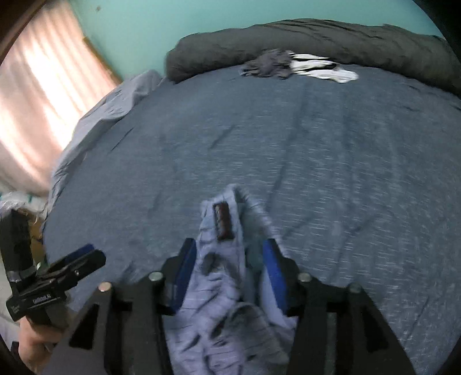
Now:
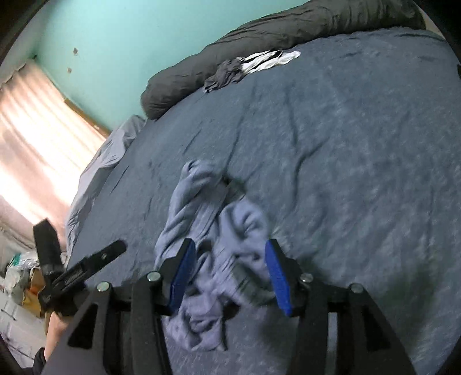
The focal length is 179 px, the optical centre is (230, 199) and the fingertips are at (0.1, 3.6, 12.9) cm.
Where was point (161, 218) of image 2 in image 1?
[173, 224]
